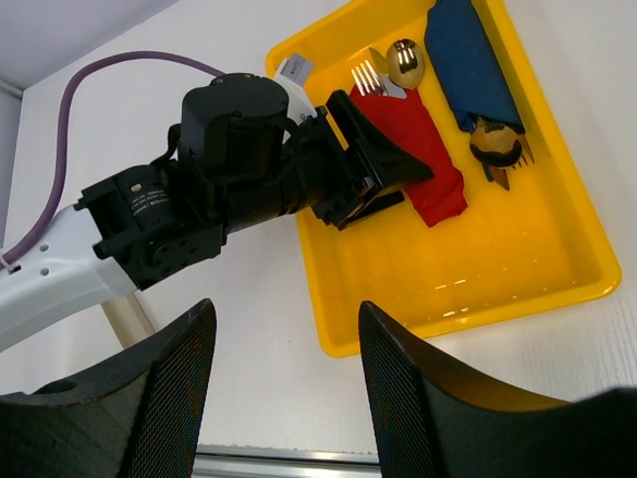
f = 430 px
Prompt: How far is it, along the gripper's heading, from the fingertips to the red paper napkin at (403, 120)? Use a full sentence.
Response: Moving straight along its axis, the tool tip reaches the level of the red paper napkin at (403, 120) after 0.319 metres.

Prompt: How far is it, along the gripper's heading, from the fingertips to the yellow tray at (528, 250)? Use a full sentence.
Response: Moving straight along its axis, the tool tip reaches the level of the yellow tray at (528, 250) after 0.174 metres.

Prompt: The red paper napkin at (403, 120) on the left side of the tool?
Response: No

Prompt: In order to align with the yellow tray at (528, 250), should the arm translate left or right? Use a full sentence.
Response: The side of the gripper that the yellow tray at (528, 250) is on is the right.

